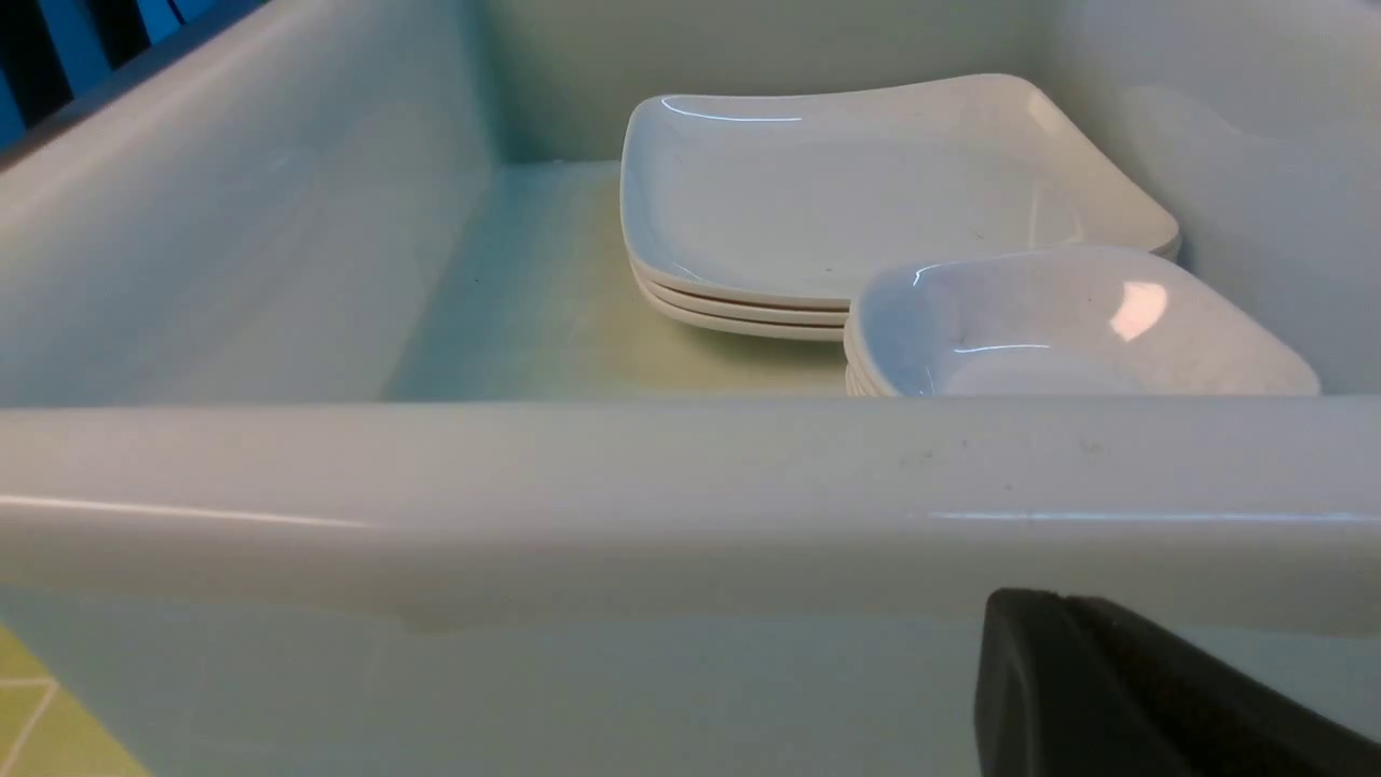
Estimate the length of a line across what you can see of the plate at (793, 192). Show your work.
Real size: about 23.4 cm
Edges: (622, 211), (1126, 177)
Size in the image = sqrt((1126 - 622)^2 + (211 - 177)^2) = 505 px
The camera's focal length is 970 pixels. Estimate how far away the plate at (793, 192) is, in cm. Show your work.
Distance from the camera = focal length * real size / size in the image = 970 * 23.4 / 505 = 44.9 cm
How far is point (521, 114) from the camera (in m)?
0.569
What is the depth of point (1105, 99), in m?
0.487
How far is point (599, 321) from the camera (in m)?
0.443
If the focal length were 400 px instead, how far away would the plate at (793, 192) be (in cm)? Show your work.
Distance from the camera = focal length * real size / size in the image = 400 * 23.4 / 505 = 18.5 cm
